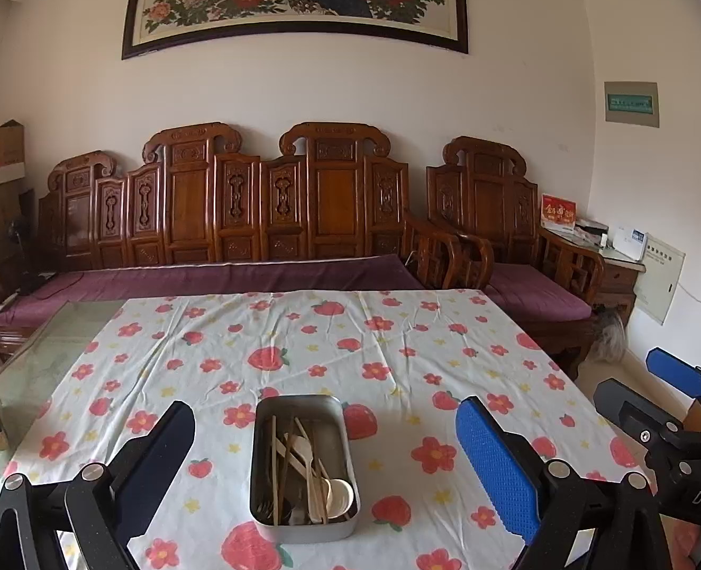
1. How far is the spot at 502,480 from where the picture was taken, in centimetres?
7.5
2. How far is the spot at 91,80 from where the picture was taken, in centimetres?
108.3
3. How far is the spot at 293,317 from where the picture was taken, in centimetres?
76.8
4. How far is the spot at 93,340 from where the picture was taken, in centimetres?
60.0
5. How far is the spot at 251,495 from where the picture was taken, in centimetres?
28.9
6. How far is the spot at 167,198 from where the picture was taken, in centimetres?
135.8
